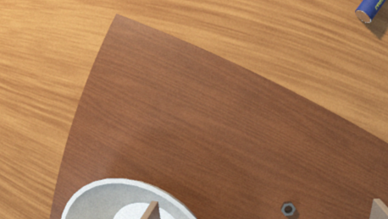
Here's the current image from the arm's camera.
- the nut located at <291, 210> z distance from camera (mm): 186
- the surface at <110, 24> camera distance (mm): 214
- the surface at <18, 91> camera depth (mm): 236
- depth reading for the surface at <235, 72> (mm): 195
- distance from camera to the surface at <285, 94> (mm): 188
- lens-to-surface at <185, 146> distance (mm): 203
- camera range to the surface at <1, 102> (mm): 242
